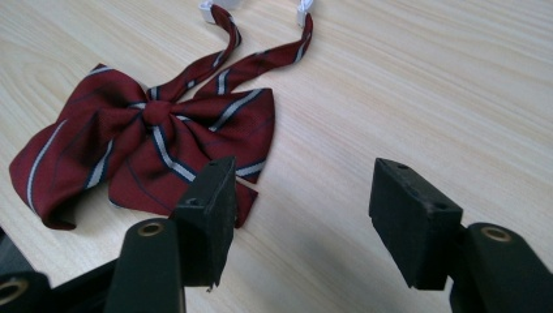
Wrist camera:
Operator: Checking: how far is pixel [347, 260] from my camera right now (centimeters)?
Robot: 13.3 centimeters
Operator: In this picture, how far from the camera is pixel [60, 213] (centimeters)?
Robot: 15.1 centimeters
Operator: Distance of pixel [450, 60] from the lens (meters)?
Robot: 0.177 meters
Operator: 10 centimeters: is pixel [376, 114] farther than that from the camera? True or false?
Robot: true
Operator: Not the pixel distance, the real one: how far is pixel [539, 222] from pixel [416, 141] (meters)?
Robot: 0.066 meters
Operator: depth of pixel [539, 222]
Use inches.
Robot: 5.3 inches
